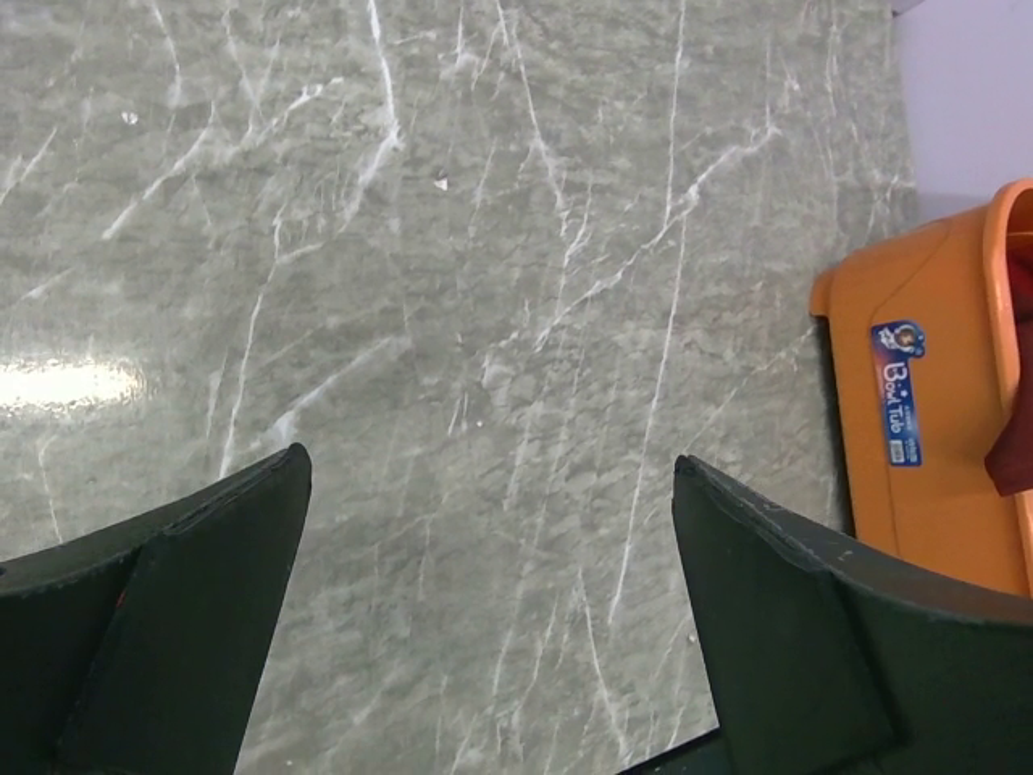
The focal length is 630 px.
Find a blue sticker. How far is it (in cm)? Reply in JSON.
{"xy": [898, 343], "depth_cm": 51.7}
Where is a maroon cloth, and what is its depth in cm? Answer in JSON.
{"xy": [1009, 460], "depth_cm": 42.2}
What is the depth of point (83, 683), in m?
0.073
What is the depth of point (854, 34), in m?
0.686
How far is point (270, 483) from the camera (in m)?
0.125
